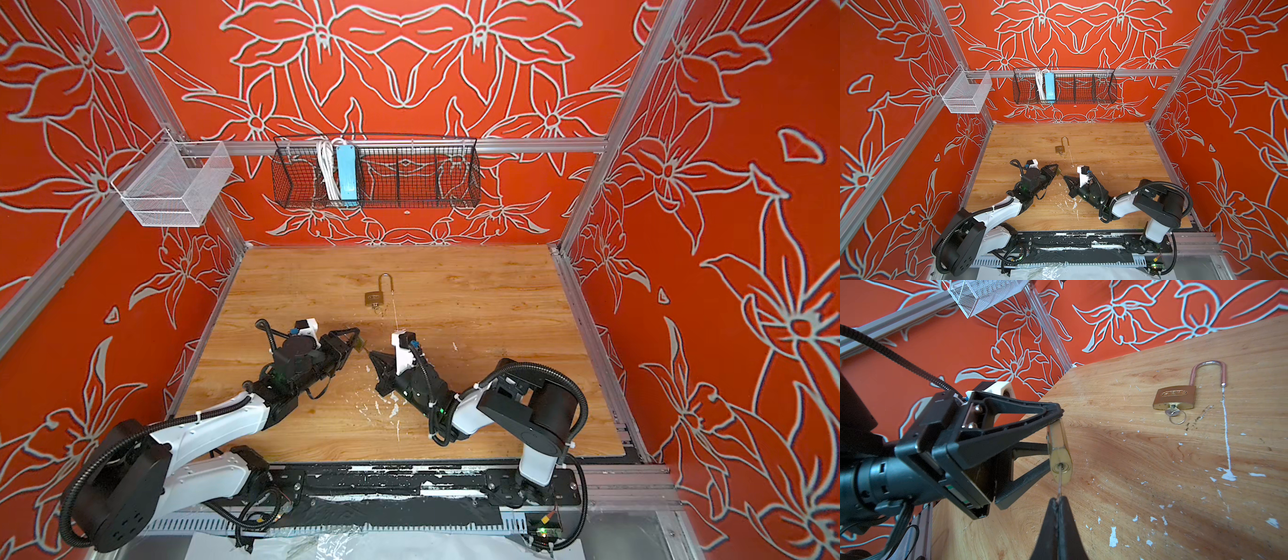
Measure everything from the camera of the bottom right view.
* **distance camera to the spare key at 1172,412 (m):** 0.259
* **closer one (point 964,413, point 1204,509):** point 964,413
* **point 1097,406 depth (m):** 0.401
